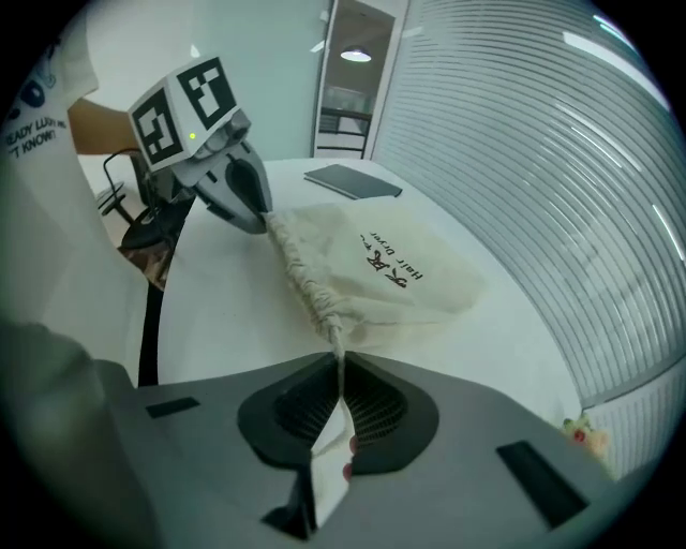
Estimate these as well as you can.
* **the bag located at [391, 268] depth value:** 20.8 cm
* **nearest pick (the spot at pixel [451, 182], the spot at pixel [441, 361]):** The spot at pixel [441, 361]
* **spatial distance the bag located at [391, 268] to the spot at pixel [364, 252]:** 4.2 cm
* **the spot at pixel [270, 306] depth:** 15.9 cm
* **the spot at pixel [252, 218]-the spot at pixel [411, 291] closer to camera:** The spot at pixel [252, 218]
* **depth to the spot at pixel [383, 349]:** 14.5 cm
